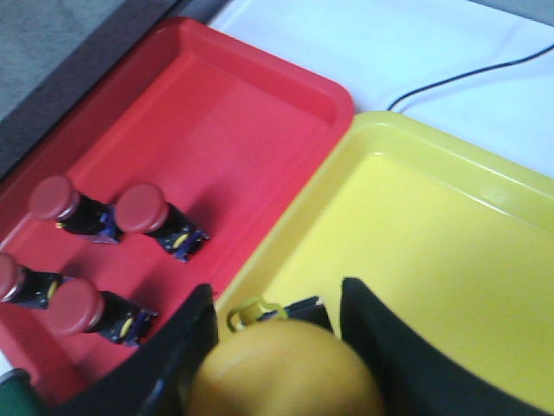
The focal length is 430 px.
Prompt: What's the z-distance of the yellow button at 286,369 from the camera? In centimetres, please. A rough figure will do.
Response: roughly 8 centimetres

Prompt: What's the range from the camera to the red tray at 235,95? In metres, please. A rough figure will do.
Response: roughly 0.42 metres

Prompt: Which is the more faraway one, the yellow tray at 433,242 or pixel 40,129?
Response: pixel 40,129

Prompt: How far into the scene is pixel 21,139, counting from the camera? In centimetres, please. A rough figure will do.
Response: roughly 38 centimetres

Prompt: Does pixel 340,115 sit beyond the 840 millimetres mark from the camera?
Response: nope

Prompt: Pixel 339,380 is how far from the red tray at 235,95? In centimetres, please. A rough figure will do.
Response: roughly 37 centimetres

